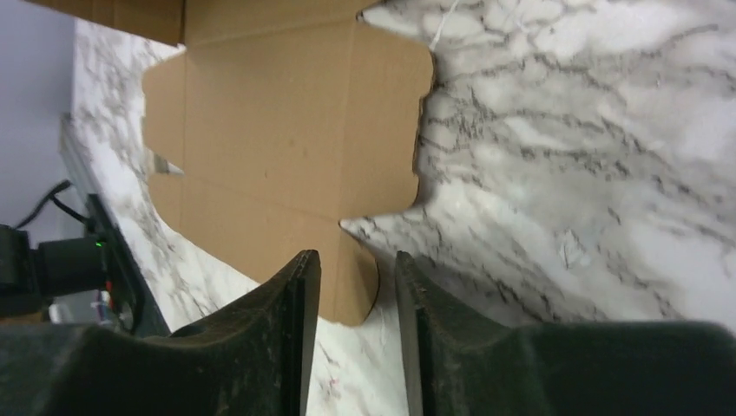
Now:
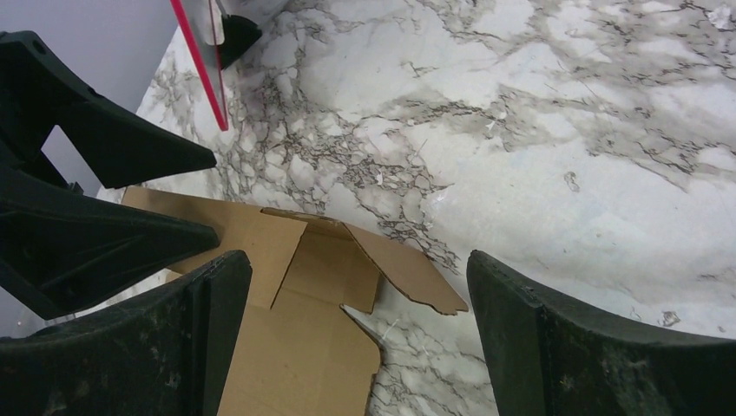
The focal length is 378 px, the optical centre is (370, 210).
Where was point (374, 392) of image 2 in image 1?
[426, 136]
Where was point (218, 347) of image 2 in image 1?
on the gripper
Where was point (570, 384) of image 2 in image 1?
on the gripper
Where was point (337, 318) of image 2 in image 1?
[354, 40]
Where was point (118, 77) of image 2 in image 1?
out of view
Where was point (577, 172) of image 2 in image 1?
out of view
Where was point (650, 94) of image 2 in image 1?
out of view
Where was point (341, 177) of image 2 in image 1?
out of view
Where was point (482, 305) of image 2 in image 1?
on the gripper
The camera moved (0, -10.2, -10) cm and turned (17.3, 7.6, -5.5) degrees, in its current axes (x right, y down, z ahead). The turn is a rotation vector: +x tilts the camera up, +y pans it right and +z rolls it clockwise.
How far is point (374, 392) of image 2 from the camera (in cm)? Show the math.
In image 1: (426, 136)
Lens distortion: small
Without the rotation = (426, 136) rotated by (-17.3, -7.6, 5.5) degrees = (376, 255)
Disparity in y = 255 − 392 = -137 px
Pixels from centre = 255 − 210 = 45 px
Depth = (focal length × move down − pixels from centre × move ahead) / disparity = (378 × (-10.2) − 45 × (-10)) / (-137) = (-3855.6 − (-450)) / (-137) = -3405.6 / (-137) = 24.9 cm
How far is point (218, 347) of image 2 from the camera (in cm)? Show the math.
In image 1: it moves with the camera, so can't triangulate
Estimated depth ≈ 11.7 cm
